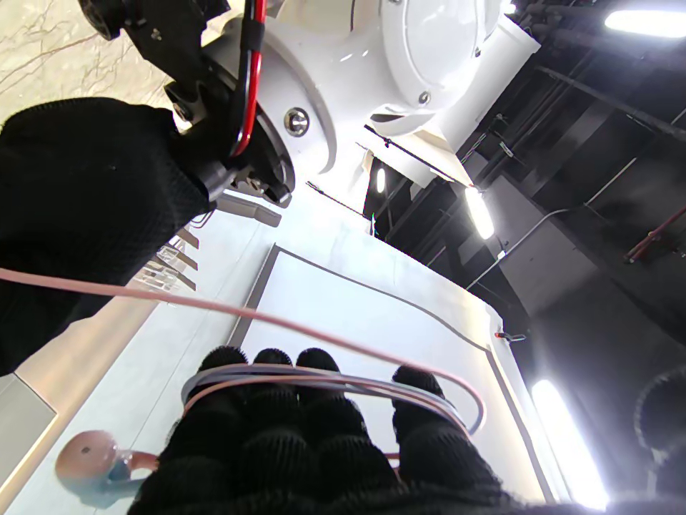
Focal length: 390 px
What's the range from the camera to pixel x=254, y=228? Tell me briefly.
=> Approximately 46.2 inches.
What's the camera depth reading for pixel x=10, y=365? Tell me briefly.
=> Its depth is about 4.9 inches.
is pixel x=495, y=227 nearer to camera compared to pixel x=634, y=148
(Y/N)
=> N.
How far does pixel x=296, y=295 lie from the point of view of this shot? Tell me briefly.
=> I'd say 40.9 inches.
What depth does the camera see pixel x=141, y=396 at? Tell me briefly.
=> Roughly 23.9 inches.
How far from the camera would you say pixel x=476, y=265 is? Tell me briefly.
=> About 162.2 inches from the camera.
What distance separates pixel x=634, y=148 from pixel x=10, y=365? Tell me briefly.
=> My estimate is 167.8 inches.
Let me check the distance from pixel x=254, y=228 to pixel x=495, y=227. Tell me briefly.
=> They're about 136.9 inches apart.
